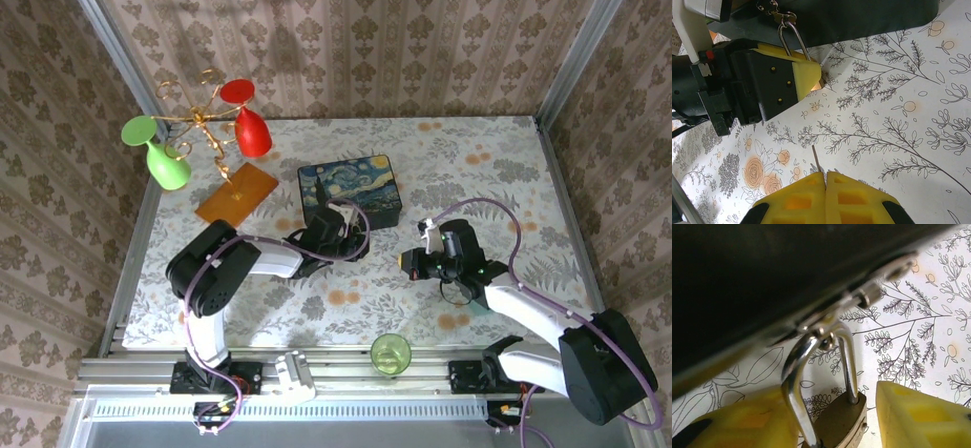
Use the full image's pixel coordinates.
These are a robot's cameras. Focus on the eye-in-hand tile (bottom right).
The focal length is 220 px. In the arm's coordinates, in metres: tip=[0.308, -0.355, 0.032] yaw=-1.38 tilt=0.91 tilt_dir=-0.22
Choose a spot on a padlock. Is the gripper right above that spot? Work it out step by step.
Padlock: pixel (841, 425)
Going straight down, the gripper lands at: (826, 393)
Offset right in the image ≈ -0.001 m
Offset up in the image ≈ -0.012 m
Image right, in the arm's axes = (cos(yaw), sin(yaw)) = (cos(-1.38), sin(-1.38)) = (0.190, -0.982)
Image up, in the arm's axes = (-sin(yaw), cos(yaw)) = (0.982, 0.190)
Move = offset right × image right + offset up × image up = -0.001 × (0.190, -0.982) + (-0.012) × (0.982, 0.190) = (-0.012, -0.001) m
Goal = tip + move = (0.308, -0.355) + (-0.012, -0.001) = (0.296, -0.356) m
Distance to move = √((-0.012)² + (-0.001)²) = 0.012 m
Lined up (within 0.02 m)? 0.012 < 0.02, so yes
